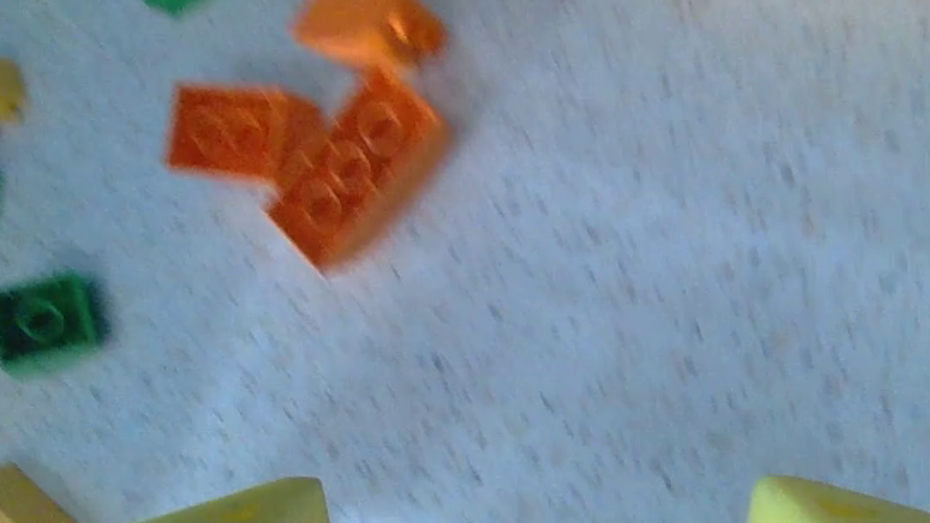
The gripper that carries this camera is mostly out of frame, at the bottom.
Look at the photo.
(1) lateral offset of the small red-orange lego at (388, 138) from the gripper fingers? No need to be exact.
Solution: 4 cm to the left.
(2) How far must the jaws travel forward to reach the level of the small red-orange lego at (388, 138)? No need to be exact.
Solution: Approximately 14 cm.
